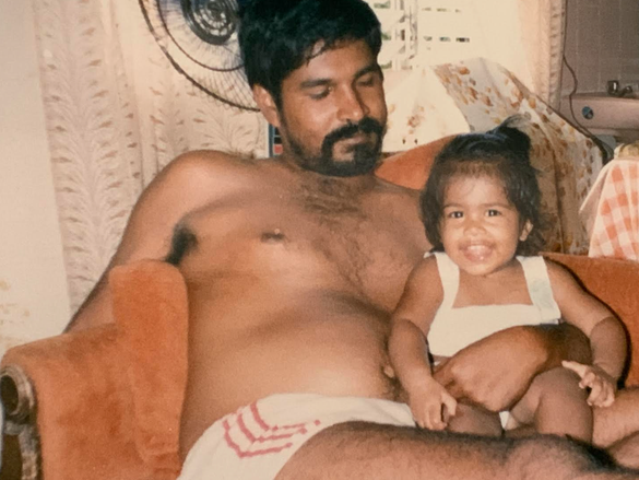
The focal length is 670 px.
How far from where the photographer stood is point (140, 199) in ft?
3.70

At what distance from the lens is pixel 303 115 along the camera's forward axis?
1147 mm

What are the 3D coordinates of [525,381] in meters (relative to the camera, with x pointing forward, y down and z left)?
(0.89, 0.19, -0.28)

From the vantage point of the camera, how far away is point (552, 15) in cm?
267

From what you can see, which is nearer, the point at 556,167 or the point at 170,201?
the point at 170,201

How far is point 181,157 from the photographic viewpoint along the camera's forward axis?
3.81 feet

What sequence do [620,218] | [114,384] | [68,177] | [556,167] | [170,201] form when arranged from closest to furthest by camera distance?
[114,384]
[170,201]
[620,218]
[68,177]
[556,167]

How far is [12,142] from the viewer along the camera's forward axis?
1546mm

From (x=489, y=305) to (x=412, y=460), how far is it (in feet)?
1.21

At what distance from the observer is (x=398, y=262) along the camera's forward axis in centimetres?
110

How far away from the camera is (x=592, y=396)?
874 millimetres

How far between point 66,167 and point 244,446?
0.95 m

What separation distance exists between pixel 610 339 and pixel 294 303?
0.46m

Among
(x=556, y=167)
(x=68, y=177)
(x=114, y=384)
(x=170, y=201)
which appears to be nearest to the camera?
(x=114, y=384)

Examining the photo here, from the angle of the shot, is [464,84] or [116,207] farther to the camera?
[464,84]

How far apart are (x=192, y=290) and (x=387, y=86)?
139 centimetres

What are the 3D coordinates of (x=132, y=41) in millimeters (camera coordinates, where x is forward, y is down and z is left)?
(1591, -467, 438)

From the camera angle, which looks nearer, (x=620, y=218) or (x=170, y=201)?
(x=170, y=201)

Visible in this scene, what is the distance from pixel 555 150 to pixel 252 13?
1.27 metres

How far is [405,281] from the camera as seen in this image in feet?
3.53

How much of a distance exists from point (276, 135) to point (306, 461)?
1023mm

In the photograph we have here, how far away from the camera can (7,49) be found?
152 centimetres

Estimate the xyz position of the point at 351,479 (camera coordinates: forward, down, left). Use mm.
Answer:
(701, 252, -33)
